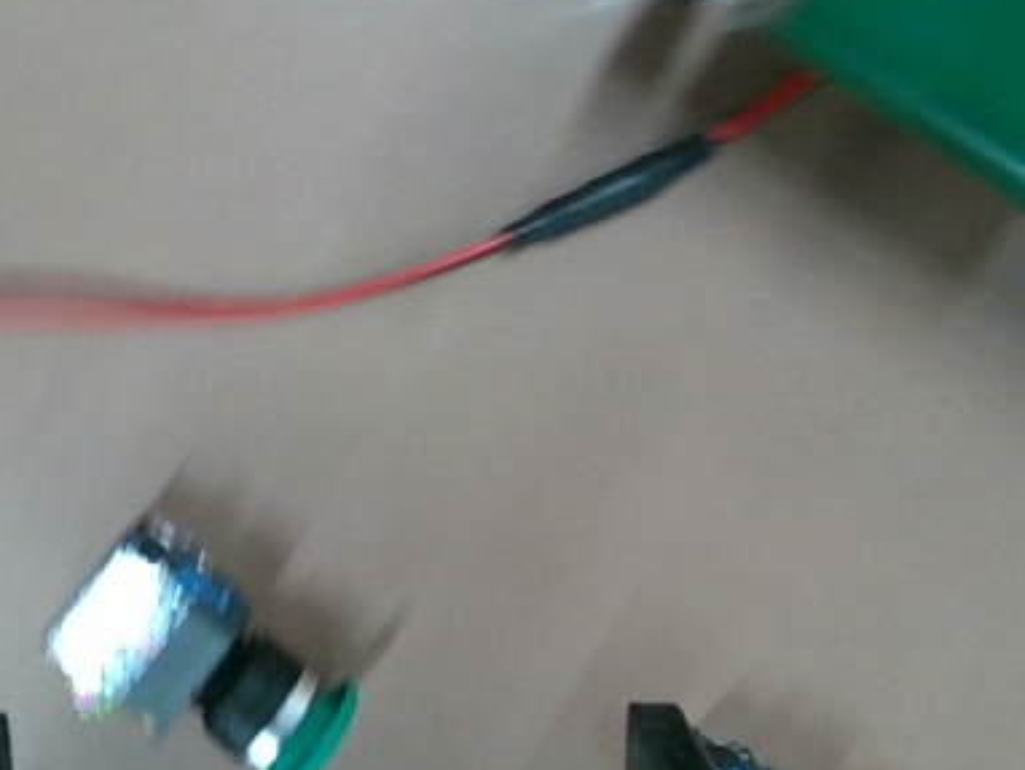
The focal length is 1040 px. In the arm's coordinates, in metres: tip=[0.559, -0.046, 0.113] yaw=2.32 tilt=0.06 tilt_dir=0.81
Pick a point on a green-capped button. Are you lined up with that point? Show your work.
Green-capped button: at (183, 647)
Spot straight below the gripper: (353, 495)
Gap right in the image ≈ -0.043 m
Gap up in the image ≈ -0.030 m
Image right, in the arm's axes = (cos(yaw), sin(yaw)) = (cos(2.32), sin(2.32)) = (-0.681, 0.732)
Image up, in the arm's axes = (-sin(yaw), cos(yaw)) = (-0.732, -0.681)
Move = gap right × image right + gap up × image up = -0.043 × (-0.681, 0.732) + (-0.030) × (-0.732, -0.681) = (0.051, -0.011) m
Goal = tip + move = (0.559, -0.046) + (0.051, -0.011) = (0.610, -0.057) m
Distance to move = √(0.051² + (-0.011)²) = 0.052 m
Lined up (within 0.02 m)? 0.052 ≥ 0.02, so no
